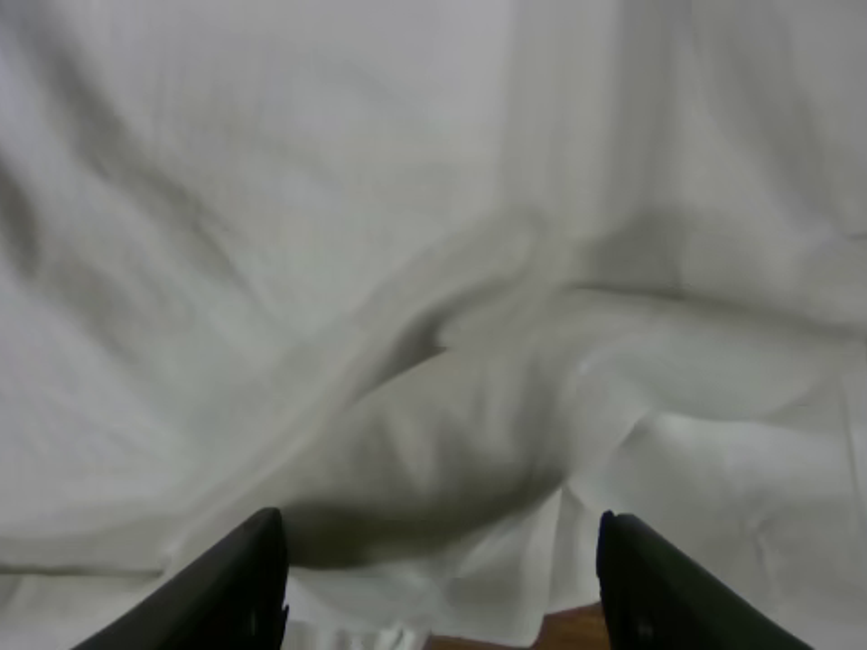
Query: how far left or right do the fingers have to go to be in line with the white cloth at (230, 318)
[A] left 57 mm [B] right 57 mm
Result: [A]
Query: Along the gripper's axis, how far is the white cloth ahead of the jaws?
[A] 117 mm [B] 64 mm
Result: [B]
Query: For the gripper to line up with the white cloth, what vertical move in the end effector's frame is needed?
Result: up 10 mm
